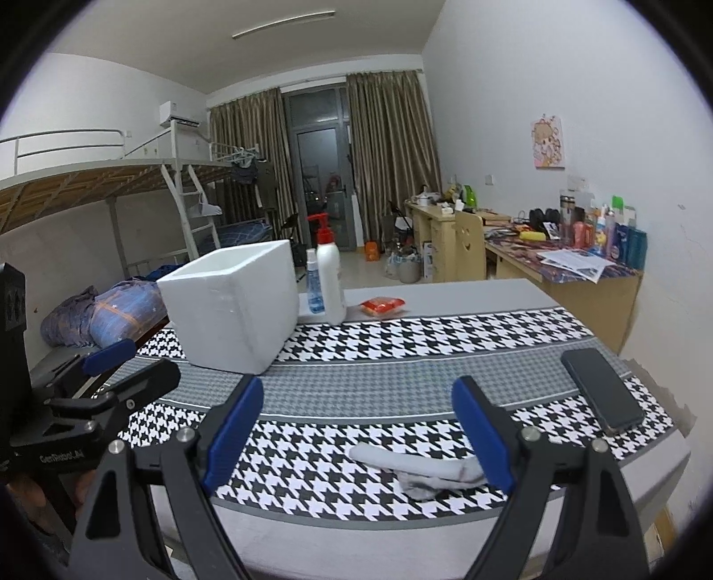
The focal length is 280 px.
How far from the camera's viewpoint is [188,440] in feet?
0.217

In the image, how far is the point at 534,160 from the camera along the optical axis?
1154mm

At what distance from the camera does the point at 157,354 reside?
42.0 centimetres

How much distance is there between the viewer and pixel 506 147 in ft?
4.720

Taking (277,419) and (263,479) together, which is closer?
(263,479)

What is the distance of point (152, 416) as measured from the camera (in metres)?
0.266

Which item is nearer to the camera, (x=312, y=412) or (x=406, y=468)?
(x=406, y=468)

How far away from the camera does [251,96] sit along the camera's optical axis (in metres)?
2.789

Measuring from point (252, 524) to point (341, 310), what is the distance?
357 millimetres

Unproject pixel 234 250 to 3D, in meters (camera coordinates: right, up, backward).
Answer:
(-0.220, 0.096, -0.448)

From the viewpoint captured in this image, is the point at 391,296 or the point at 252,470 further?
the point at 391,296

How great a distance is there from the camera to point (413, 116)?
9.621 ft

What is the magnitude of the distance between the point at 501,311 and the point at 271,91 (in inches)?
158.41

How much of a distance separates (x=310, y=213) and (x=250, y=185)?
98.2cm

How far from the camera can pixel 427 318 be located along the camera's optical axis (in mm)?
455

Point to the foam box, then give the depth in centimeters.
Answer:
[232,307], 31.0 centimeters

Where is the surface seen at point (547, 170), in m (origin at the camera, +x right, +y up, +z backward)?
(1.017, 0.716, -1.071)

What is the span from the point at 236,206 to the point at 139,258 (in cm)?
178.9
